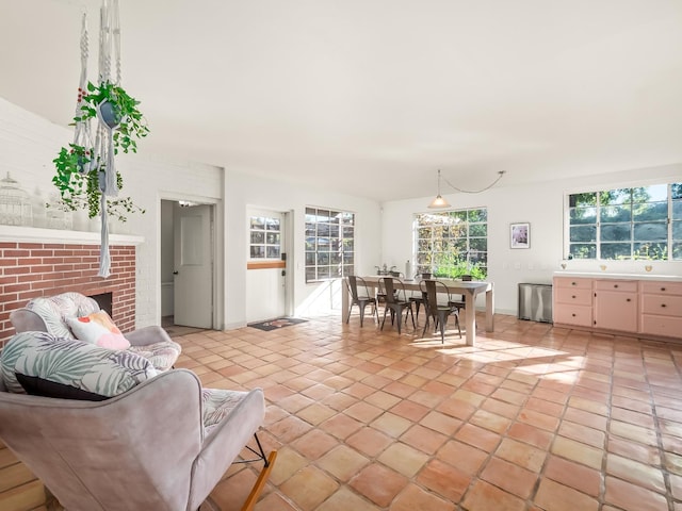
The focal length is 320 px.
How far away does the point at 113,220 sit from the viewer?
3.93 m

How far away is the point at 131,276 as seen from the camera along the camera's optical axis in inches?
159

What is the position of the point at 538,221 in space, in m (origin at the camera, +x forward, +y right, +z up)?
(5.93, 3.64, 0.62)

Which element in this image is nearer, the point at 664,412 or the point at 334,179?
the point at 664,412

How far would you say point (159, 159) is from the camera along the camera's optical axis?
4301 mm

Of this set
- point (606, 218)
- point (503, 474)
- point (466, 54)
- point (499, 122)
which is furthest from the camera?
point (606, 218)

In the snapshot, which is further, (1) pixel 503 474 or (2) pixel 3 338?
(2) pixel 3 338

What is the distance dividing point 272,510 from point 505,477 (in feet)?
4.11

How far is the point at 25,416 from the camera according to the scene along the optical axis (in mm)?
988

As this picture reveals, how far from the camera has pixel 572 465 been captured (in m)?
1.87

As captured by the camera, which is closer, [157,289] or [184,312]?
[157,289]

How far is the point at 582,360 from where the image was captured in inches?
145

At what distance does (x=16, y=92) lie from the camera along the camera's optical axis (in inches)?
102

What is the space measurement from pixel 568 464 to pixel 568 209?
5.11 metres

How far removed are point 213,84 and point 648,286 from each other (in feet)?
19.5

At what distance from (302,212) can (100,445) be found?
211 inches

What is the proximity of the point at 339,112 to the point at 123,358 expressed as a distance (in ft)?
8.64

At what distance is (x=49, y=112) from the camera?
298 cm

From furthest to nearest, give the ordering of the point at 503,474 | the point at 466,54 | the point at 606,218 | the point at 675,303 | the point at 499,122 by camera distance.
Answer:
the point at 606,218 > the point at 675,303 > the point at 499,122 > the point at 466,54 > the point at 503,474

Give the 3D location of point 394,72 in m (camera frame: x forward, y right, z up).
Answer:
(2.34, 0.39, 1.33)

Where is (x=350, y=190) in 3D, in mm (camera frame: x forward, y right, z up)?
(6699, 188, 1364)

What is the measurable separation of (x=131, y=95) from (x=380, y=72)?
204 centimetres

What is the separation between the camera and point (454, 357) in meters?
3.76
